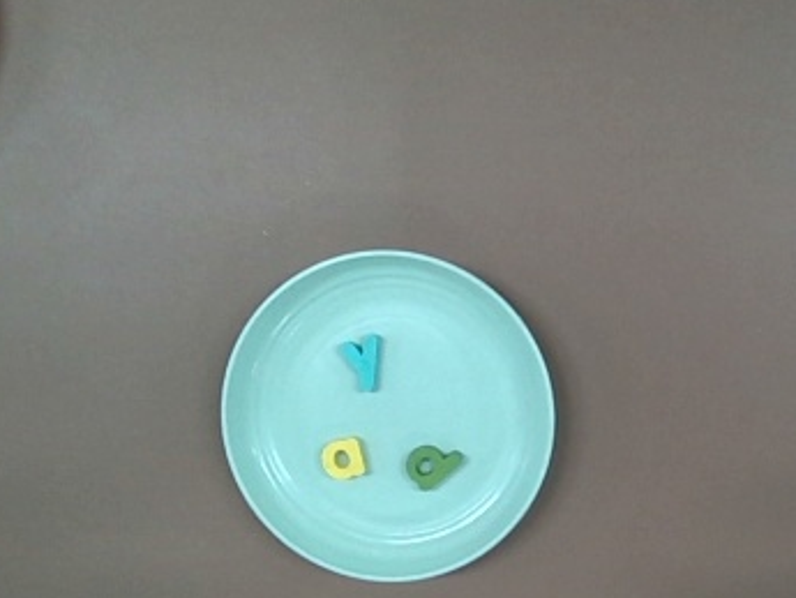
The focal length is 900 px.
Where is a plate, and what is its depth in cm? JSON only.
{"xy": [462, 384], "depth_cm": 54.6}
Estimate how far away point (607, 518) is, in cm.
55.9
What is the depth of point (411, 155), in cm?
53.5
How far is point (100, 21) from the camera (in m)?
0.53
